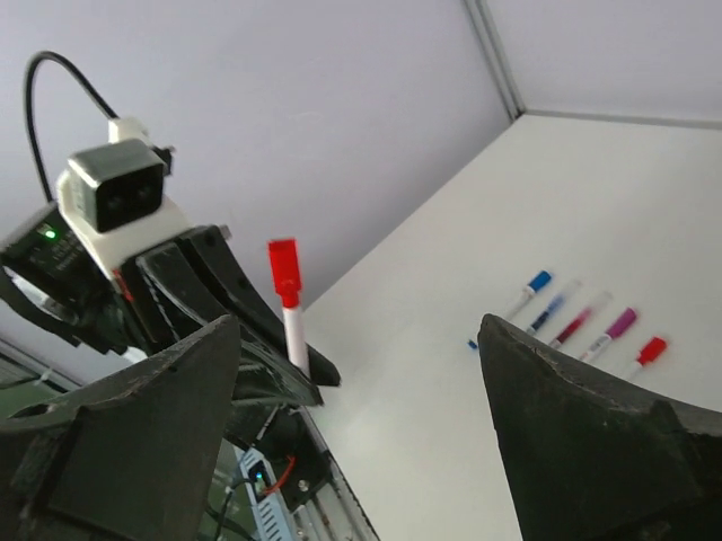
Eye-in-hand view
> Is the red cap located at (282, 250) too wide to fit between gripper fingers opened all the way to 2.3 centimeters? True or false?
False.
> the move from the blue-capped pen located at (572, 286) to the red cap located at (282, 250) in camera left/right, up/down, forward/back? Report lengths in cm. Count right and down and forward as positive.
(-30.4, -3.0, -36.7)
